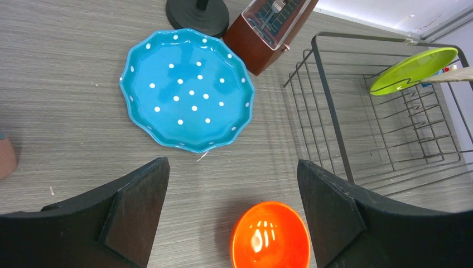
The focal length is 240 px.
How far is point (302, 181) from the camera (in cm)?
13.7
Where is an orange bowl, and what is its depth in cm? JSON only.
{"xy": [270, 241], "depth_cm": 32.8}
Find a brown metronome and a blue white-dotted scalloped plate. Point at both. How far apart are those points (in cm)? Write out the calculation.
Brown metronome: pixel (261, 33), depth: about 37.5 cm
Blue white-dotted scalloped plate: pixel (186, 85), depth: about 36.7 cm
Difference in the image plane: about 14.2 cm
Depth difference = 37.5 - 36.7 = 0.8 cm
Straight-line distance = sqrt(difference in the image plane^2 + depth difference^2) = sqrt(14.2^2 + 0.8^2) = 14.2 cm
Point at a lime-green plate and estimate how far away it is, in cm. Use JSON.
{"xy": [421, 65], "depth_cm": 44.6}
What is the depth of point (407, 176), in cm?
50.6
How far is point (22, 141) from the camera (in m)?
0.281
